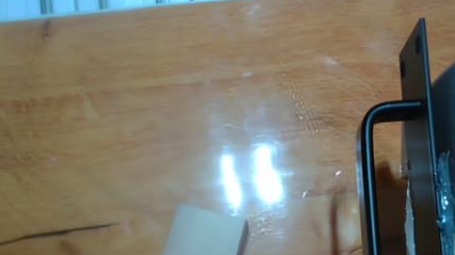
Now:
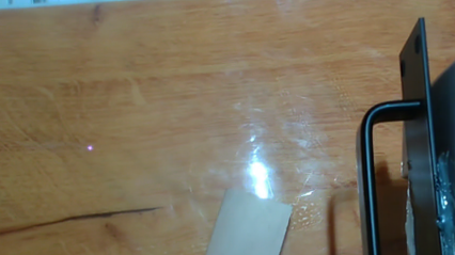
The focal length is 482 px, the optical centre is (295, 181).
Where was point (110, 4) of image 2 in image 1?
[60, 19]
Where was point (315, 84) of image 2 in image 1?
[270, 94]
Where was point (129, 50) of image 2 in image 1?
[80, 65]
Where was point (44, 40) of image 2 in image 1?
out of view
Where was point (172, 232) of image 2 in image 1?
[128, 247]
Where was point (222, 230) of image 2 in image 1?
[174, 247]
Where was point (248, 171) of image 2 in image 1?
[203, 184]
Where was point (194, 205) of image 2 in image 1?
[151, 220]
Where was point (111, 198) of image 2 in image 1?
[66, 216]
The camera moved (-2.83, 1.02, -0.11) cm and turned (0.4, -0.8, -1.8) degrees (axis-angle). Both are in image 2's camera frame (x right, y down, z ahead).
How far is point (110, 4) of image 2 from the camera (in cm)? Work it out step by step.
Match in image 1: (60, 19)
Lens distortion: small
Without the rotation = (60, 19) rotated by (-0.4, 0.8, 1.8) degrees = (74, 17)
Disparity in x = 74 - 110 = -36 px
Pixels from centre = 74 - 295 = -221 px
Depth = (focal length * move right - pixels from centre * move ahead) / disparity = (482 * (-2.83) - (-221) * (-0.11)) / (-36) = (-1364.06 - 24.31) / (-36) = -1388.37 / (-36) = 38.6 cm
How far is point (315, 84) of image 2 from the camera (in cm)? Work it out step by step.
Match in image 1: (270, 94)
Lens distortion: small
Without the rotation = (270, 94) rotated by (-0.4, 0.8, 1.8) degrees = (279, 97)
Disparity in x = 279 - 315 = -36 px
Pixels from centre = 279 - 295 = -16 px
Depth = (focal length * move right - pixels from centre * move ahead) / disparity = (482 * (-2.83) - (-16) * (-0.11)) / (-36) = (-1364.06 - 1.76) / (-36) = -1365.82 / (-36) = 37.9 cm
